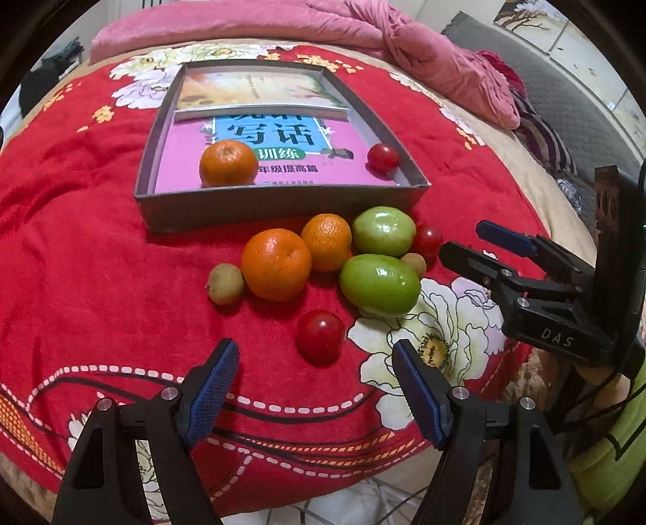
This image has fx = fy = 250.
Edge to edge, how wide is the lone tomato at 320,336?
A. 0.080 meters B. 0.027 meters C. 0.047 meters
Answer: B. 0.027 meters
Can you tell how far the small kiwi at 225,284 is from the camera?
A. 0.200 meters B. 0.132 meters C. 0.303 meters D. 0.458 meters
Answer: B. 0.132 meters
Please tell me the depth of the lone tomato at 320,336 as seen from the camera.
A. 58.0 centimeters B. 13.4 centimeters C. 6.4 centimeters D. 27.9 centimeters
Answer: B. 13.4 centimeters
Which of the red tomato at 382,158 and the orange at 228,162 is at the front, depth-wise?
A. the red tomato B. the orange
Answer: B. the orange
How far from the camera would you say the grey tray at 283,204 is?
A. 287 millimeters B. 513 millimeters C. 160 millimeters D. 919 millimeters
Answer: C. 160 millimeters
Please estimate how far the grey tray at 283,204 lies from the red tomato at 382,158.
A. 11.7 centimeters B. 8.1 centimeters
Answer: A. 11.7 centimeters
